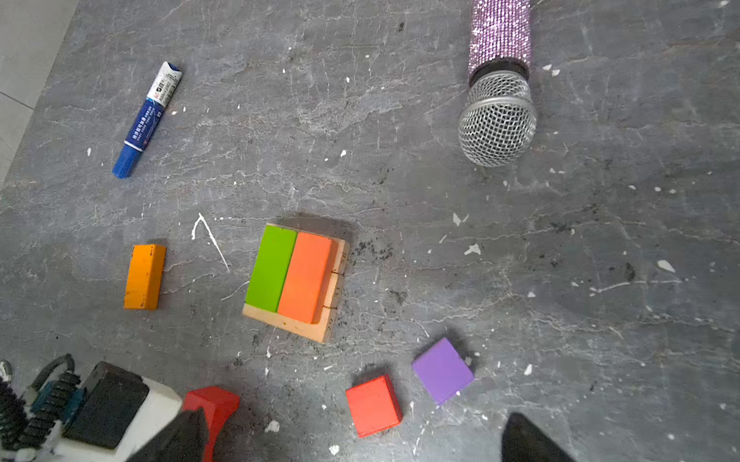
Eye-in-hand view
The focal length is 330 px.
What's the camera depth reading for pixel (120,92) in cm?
39.3
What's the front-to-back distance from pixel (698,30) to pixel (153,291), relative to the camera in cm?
6.0
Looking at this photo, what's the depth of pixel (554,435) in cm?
20.3
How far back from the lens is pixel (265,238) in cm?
25.6
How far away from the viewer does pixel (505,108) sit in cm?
21.0
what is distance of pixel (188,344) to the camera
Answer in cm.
28.5
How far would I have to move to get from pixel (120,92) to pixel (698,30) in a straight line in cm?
55.4
